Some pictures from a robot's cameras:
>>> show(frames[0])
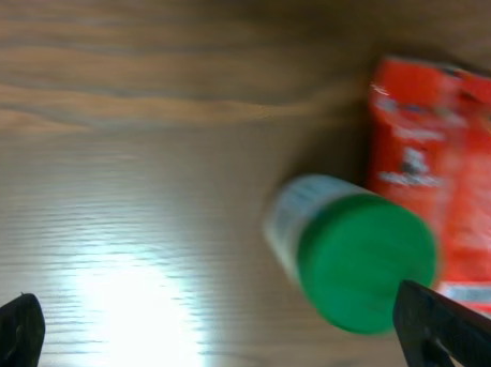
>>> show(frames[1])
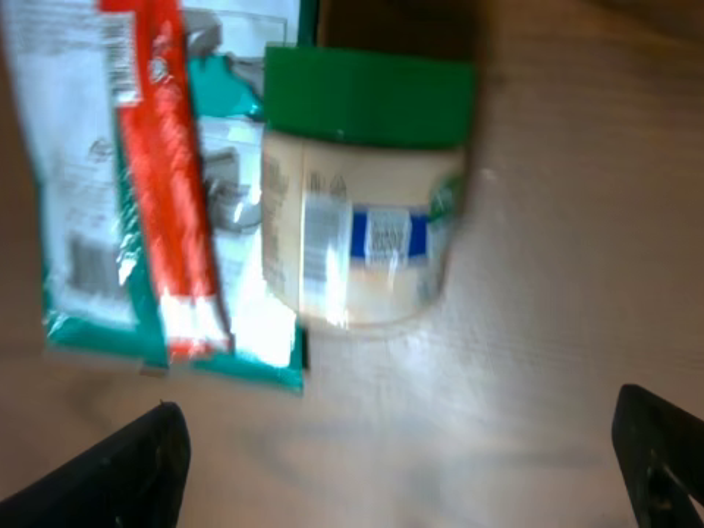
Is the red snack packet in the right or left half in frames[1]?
left
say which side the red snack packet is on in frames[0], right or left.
right
